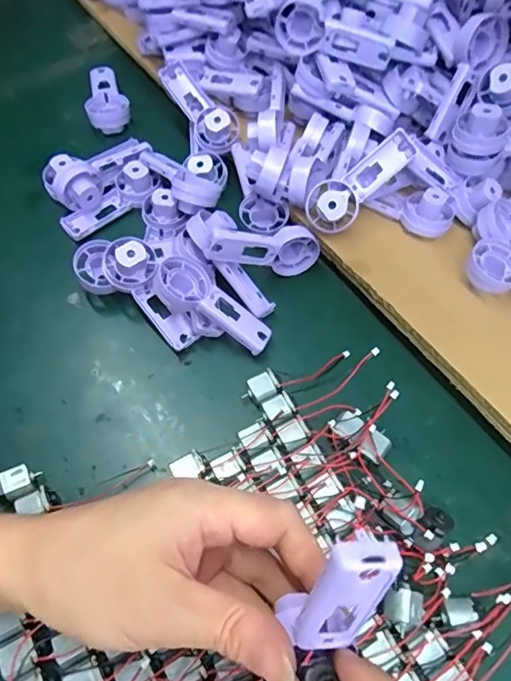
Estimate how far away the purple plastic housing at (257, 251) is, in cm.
38.4
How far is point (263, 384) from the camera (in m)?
0.344
